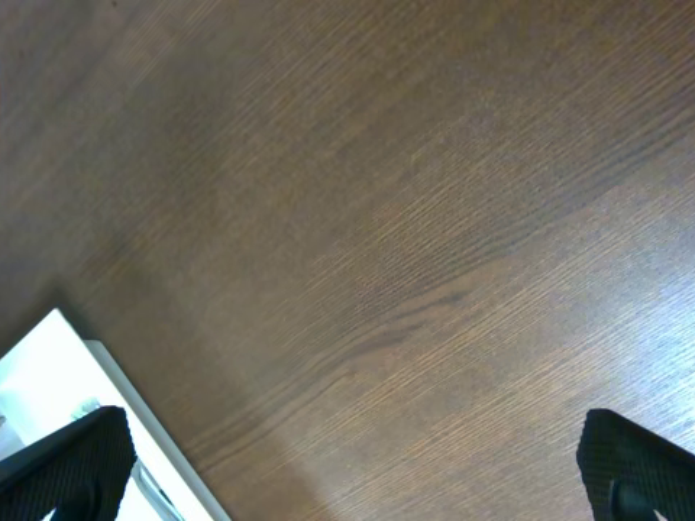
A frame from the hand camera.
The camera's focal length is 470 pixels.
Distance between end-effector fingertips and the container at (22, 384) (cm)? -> Distance is 37.0 cm.
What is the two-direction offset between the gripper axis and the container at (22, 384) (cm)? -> The gripper should go 25.4 cm left and 16.6 cm down.
